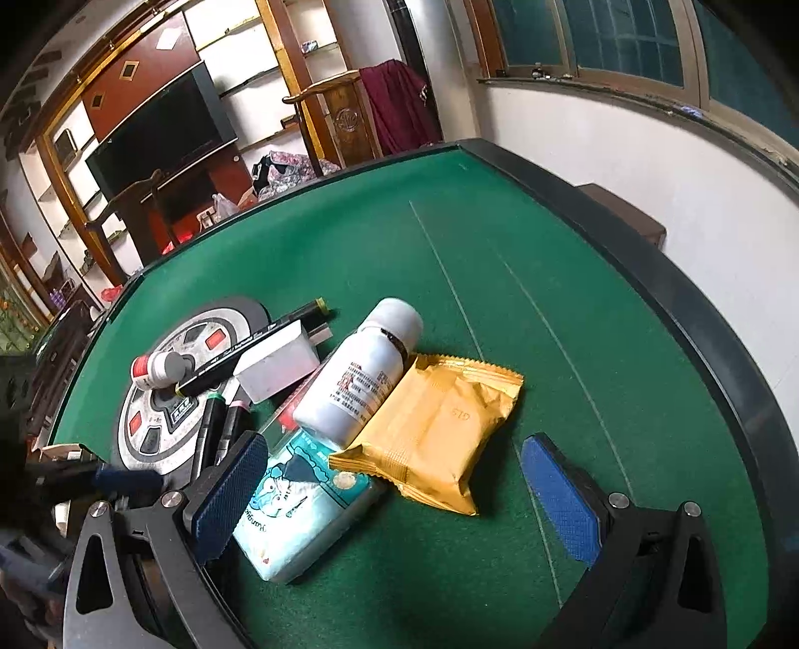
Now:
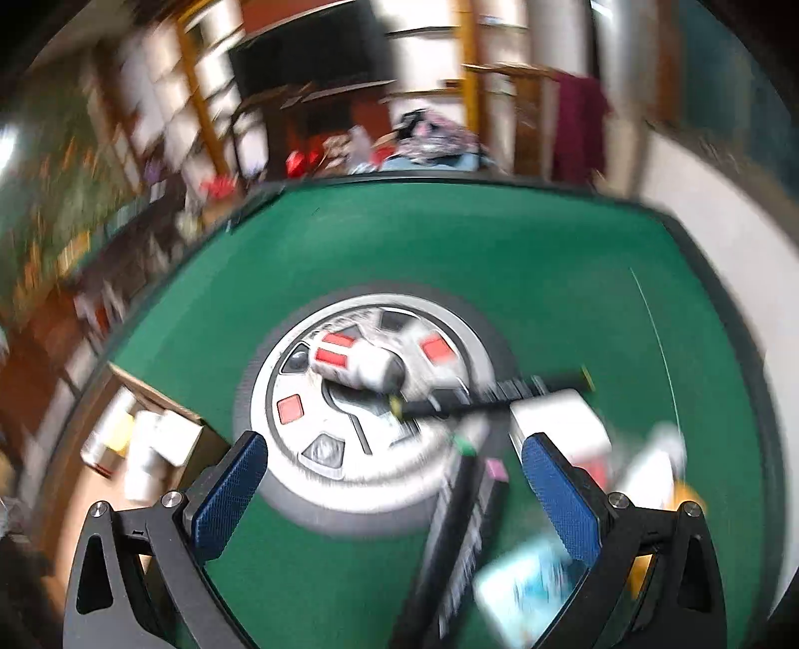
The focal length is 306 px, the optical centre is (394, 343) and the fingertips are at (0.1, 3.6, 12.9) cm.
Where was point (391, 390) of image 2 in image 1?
[180, 379]
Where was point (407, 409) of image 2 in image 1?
[181, 385]
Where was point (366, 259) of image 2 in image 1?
[192, 298]
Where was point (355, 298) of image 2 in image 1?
[176, 330]
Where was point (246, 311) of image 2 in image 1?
[117, 374]
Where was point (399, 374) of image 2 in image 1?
[189, 367]
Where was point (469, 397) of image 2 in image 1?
[220, 359]
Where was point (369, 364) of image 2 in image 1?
[158, 364]
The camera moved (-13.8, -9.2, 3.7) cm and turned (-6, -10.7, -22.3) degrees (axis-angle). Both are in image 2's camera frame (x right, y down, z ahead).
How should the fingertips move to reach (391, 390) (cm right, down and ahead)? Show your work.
In image 1: (180, 379)
Lens distortion: too large to triangulate
Depth by eye ≈ 22.0 cm
Right of the camera = (x − centre x) × depth ÷ focal length = (391 − 394) × 22.0 ÷ 306 = -0.2 cm
Down from the camera = (y − centre y) × depth ÷ focal length = (390 − 343) × 22.0 ÷ 306 = 3.4 cm
From the fingertips = (right, down, depth) − fingertips = (-0.2, 3.4, 22.0) − (0.1, 3.6, 12.9) = (-0.3, -0.2, 9.1) cm
Between the fingers? no
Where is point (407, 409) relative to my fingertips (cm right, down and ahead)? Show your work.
In image 1: (181, 385)
Lens distortion: too large to triangulate
Depth by eye ≈ 20.2 cm
Right of the camera = (x − centre x) × depth ÷ focal length = (407 − 394) × 20.2 ÷ 306 = 0.9 cm
Down from the camera = (y − centre y) × depth ÷ focal length = (409 − 343) × 20.2 ÷ 306 = 4.4 cm
From the fingertips = (right, down, depth) − fingertips = (0.9, 4.4, 20.2) − (0.1, 3.6, 12.9) = (0.8, 0.8, 7.3) cm
Between the fingers? no
